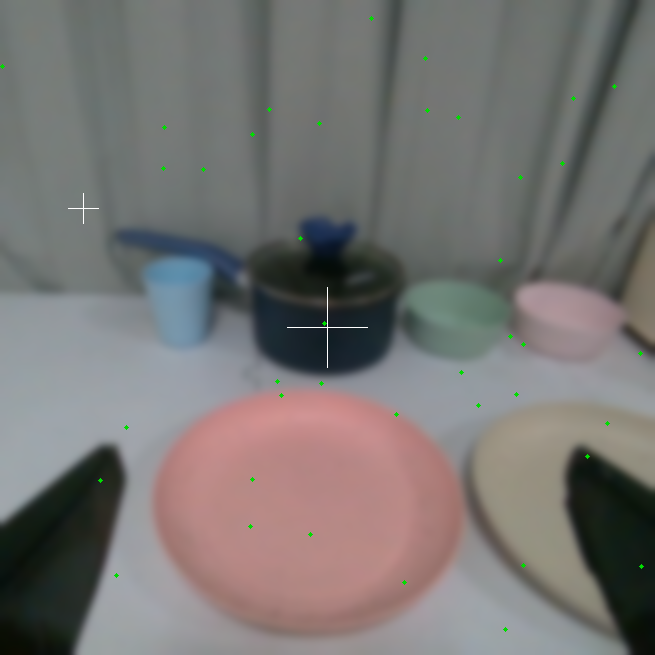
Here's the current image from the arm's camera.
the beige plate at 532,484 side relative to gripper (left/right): right
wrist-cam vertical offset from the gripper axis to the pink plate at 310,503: down: 25.9cm
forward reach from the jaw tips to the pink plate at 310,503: 22.7cm
